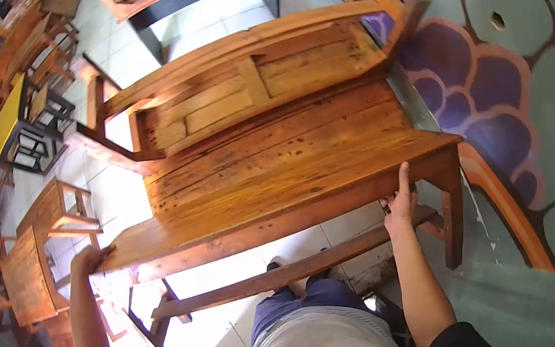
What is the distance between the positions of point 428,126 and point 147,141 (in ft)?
3.417

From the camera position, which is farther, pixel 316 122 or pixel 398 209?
pixel 316 122

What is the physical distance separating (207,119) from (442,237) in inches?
34.17

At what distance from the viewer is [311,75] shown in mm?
821

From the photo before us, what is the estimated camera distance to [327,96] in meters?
0.823

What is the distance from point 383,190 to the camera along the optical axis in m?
0.460

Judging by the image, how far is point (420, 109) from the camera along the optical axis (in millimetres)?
750

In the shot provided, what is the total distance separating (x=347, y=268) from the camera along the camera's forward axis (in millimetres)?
1390

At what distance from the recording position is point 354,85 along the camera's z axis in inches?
32.32

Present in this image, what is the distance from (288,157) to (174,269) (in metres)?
0.499

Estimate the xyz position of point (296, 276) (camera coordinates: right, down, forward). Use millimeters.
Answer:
(45, 272, 611)

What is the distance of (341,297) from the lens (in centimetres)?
67.3

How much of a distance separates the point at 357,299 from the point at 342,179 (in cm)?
48.6

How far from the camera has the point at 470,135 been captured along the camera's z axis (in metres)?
0.554

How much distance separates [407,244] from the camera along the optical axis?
1.321 ft

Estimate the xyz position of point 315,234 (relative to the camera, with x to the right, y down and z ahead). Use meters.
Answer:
(0.226, 0.374, 1.460)

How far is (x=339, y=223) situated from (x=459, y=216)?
0.933m

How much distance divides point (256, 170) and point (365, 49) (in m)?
0.624

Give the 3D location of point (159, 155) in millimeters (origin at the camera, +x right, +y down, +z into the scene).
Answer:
(-399, -62, 756)
